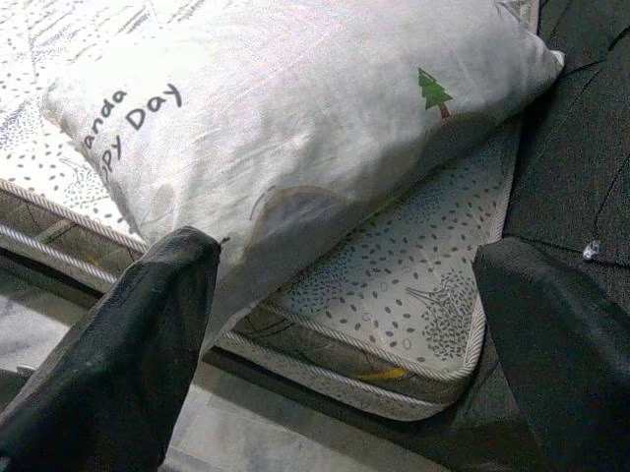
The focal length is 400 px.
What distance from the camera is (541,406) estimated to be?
0.250ft

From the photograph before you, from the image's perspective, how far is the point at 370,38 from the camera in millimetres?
430

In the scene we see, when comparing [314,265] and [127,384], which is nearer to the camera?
[127,384]

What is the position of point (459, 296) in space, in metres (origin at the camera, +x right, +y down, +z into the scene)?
(0.167, 0.076, 0.468)

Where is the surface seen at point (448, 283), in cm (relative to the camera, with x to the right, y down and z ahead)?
(15.7, 6.2, 47.5)

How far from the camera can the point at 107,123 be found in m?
0.395

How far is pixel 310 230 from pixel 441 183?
25.3cm

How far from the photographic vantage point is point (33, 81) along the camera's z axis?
0.587m

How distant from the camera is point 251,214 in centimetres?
34.7

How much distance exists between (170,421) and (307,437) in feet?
2.510

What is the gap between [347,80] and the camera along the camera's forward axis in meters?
0.402

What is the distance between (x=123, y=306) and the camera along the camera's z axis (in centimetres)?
6.5

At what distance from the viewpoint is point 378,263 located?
1.576 feet

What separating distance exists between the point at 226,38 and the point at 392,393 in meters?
0.432

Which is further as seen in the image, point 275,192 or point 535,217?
point 535,217

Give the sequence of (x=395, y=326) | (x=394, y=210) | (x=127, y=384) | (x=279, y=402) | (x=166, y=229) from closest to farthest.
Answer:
(x=127, y=384) < (x=166, y=229) < (x=395, y=326) < (x=394, y=210) < (x=279, y=402)

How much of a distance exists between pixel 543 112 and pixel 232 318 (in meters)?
0.493

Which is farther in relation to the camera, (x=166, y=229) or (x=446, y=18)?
(x=446, y=18)

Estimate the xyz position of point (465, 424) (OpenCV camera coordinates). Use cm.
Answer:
(16.2, 20.9, 43.4)

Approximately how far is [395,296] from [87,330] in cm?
42.2

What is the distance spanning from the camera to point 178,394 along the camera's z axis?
0.078 metres

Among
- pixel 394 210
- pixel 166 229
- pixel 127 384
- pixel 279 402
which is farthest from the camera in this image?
pixel 279 402

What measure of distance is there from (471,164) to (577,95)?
14.9 cm
